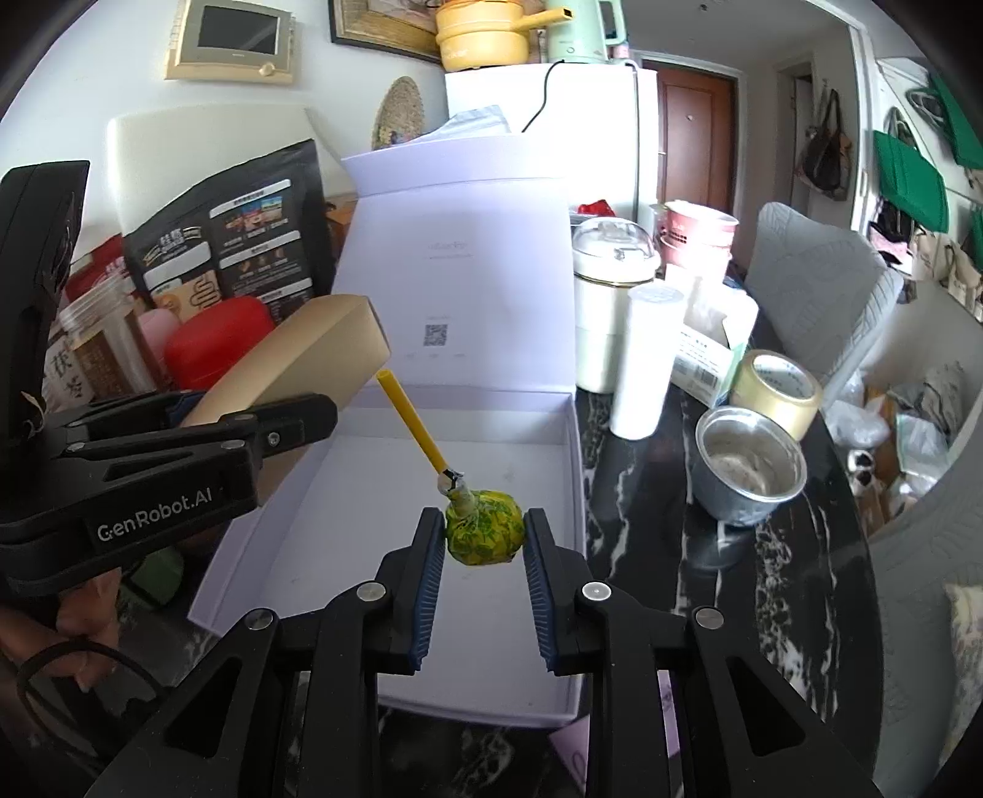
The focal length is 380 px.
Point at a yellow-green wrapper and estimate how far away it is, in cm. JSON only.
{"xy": [486, 530], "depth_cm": 10.5}
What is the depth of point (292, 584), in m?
0.227
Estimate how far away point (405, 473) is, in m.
0.302
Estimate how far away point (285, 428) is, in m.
0.120
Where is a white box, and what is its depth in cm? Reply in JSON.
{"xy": [459, 236], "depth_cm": 31.4}
